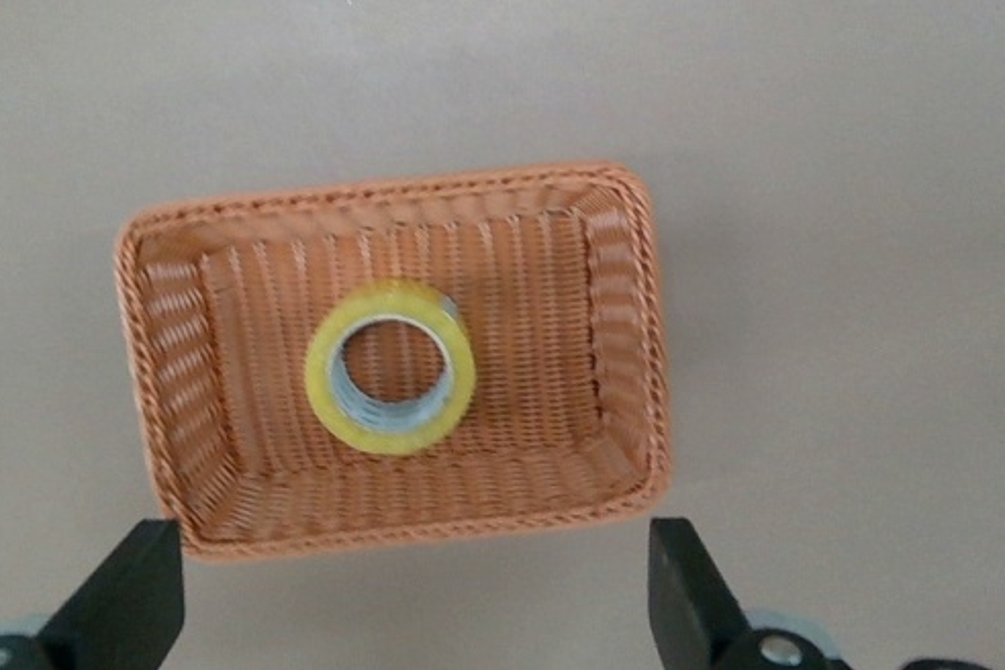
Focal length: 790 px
the brown basket seen at x=540, y=250 maximum length (meters): 0.341
the brown basket seen at x=540, y=250 breadth (meters): 0.233
the tape seen at x=368, y=423 real width (meters): 0.111
the tape seen at x=368, y=423 depth (from camera) (meters): 0.533
depth of the brown basket seen at x=540, y=250 (meters): 0.564
